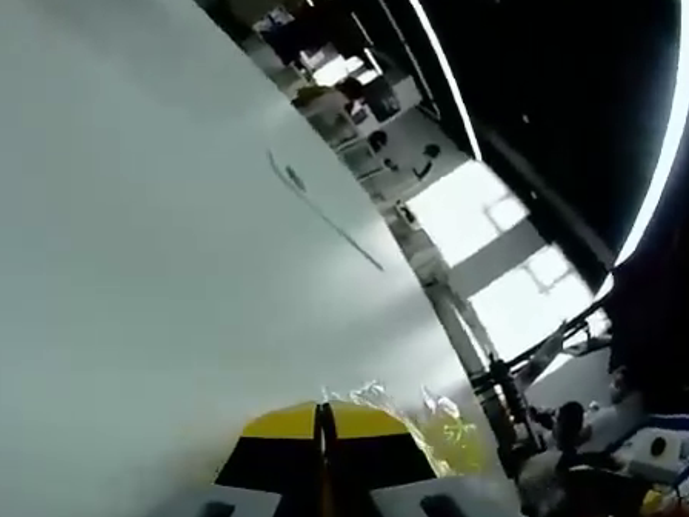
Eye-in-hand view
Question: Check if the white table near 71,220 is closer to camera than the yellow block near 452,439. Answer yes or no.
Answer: Yes.

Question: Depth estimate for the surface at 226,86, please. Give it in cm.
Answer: In this image, the depth of the surface at 226,86 is roughly 37.5 centimeters.

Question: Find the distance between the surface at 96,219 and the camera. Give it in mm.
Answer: The distance between the lens and the surface at 96,219 is 101 millimeters.

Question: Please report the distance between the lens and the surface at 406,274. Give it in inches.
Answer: The depth of the surface at 406,274 is 33.3 inches.

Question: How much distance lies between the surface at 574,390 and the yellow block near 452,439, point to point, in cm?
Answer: The 3D distance between the surface at 574,390 and the yellow block near 452,439 comes to 494.0 centimeters.

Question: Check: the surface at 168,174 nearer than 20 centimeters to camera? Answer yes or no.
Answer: Yes.

